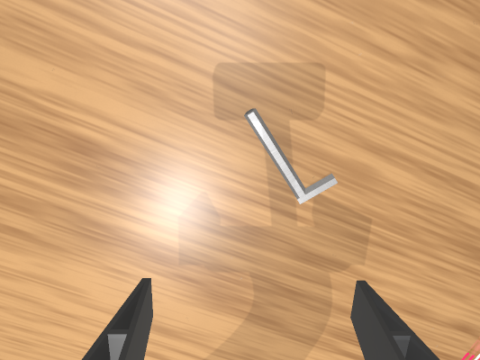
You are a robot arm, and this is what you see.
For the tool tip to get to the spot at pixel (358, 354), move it 3 inches to the right, 6 inches down and 5 inches forward.
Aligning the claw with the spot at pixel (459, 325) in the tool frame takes 6 inches to the right and 5 inches down.
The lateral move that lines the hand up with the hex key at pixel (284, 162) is 1 inch to the right.
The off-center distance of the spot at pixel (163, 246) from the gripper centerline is 2 inches to the left.
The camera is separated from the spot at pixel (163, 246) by 10 inches.
